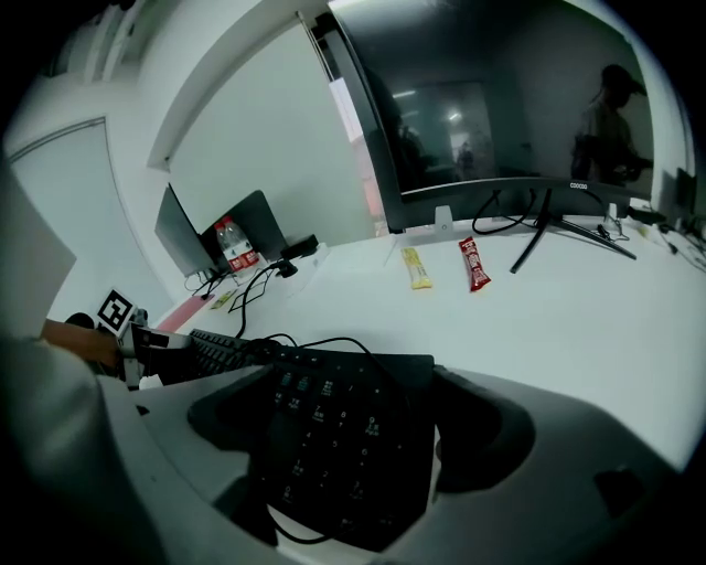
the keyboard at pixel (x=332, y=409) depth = 9.6 centimetres.
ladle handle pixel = Not in frame.
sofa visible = No.
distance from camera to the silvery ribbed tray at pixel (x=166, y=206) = Silvery ribbed tray not visible.
